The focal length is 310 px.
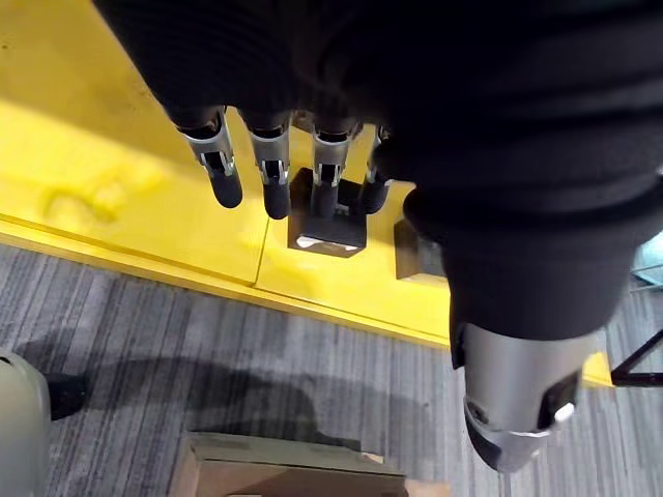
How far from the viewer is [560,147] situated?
4.4 cm

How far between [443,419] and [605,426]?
2.407ft

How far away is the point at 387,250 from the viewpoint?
1.624ft

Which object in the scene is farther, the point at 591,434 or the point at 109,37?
the point at 591,434

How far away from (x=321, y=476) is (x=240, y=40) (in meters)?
0.458

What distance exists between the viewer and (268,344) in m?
0.584

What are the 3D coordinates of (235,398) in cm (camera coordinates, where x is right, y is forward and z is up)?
(-17.7, 53.3, -23.7)

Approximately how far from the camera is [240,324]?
22.51 inches

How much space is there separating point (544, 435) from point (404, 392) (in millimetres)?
653

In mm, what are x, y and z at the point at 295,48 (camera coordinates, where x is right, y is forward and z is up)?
(-9, 62, 43)

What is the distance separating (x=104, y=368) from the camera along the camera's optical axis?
464mm

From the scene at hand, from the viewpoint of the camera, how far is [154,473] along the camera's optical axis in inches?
17.86

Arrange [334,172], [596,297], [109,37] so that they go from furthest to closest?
[109,37]
[334,172]
[596,297]

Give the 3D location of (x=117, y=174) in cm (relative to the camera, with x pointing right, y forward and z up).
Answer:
(-24.6, 34.2, 9.6)

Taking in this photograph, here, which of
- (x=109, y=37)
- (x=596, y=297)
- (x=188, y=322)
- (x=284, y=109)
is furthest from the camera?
(x=188, y=322)

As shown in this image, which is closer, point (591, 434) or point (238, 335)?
point (238, 335)

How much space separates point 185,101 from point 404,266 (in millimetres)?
438

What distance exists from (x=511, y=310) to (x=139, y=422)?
571 millimetres

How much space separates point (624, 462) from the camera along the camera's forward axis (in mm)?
1002

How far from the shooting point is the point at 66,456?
41.5cm

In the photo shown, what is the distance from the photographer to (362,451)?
1.979 ft

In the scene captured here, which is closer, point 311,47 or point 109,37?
point 311,47
